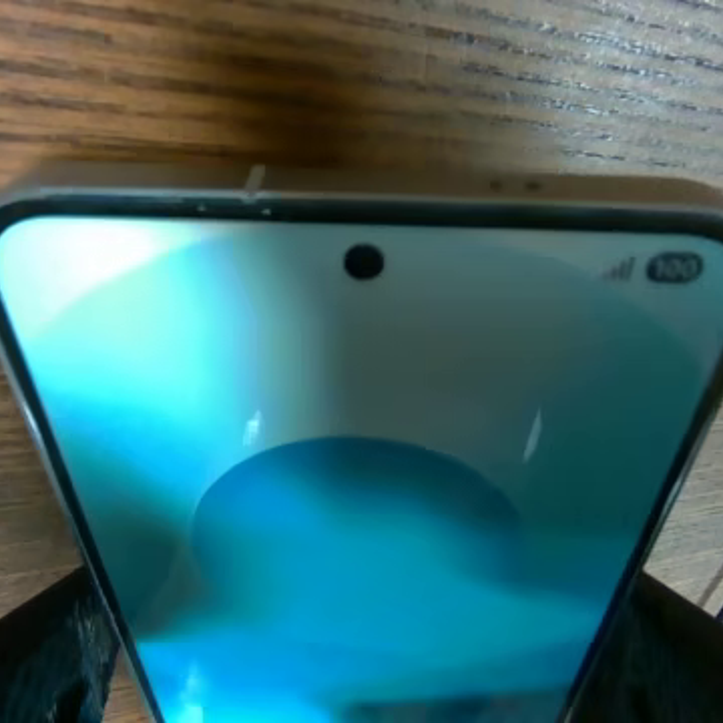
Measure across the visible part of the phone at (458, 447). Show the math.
Real size ≈ 6.5 cm
Endpoints: (36, 442), (693, 451)
Apparent size = √((693 − 36)² + (451 − 442)²) = 657 px
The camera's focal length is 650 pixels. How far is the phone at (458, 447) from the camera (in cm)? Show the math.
Depth = focal length × real size / apparent size = 650 × 6.5 / 657 = 6.4 cm
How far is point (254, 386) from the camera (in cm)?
6.0
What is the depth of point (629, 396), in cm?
6.1
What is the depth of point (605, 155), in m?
0.08
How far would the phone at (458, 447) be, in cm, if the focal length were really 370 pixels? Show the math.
Depth = focal length × real size / apparent size = 370 × 6.5 / 657 = 3.7 cm
